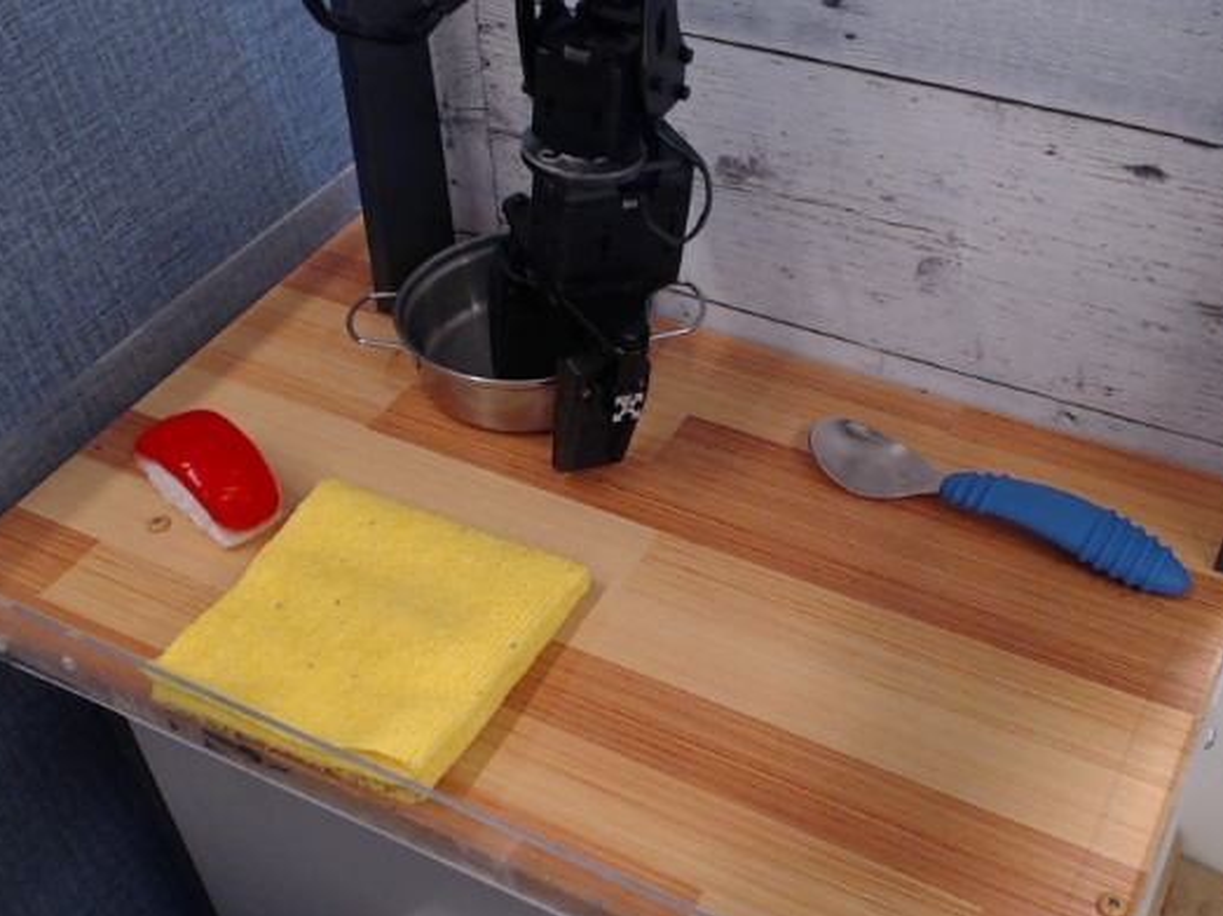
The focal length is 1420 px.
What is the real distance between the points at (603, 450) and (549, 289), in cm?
6.1
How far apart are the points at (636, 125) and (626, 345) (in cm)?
6.8
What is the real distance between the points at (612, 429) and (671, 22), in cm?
13.8
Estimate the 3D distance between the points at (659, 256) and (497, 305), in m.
0.069
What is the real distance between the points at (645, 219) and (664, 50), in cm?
5.5
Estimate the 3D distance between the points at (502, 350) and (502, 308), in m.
0.019
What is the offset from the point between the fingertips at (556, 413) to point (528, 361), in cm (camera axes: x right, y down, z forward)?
-1.2, -2.1, 1.3
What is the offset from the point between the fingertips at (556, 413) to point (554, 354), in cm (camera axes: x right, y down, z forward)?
-0.2, -2.4, 1.7
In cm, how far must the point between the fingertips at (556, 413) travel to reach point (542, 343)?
3.0
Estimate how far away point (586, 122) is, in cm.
43.8
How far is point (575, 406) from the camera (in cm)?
47.3
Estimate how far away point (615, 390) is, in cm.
46.5
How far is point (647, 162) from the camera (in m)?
0.454
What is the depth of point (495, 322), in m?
0.523
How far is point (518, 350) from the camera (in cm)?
53.5
